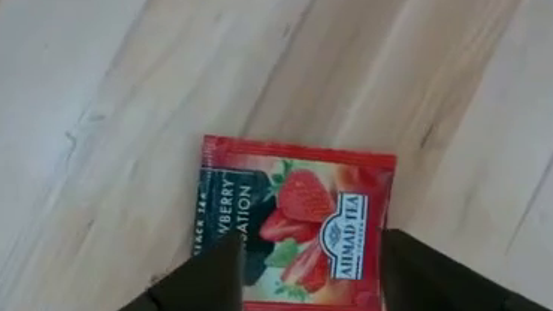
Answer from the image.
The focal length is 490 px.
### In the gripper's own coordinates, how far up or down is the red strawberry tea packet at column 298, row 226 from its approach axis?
1.1 inches down

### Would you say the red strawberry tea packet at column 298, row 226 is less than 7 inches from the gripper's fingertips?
Yes

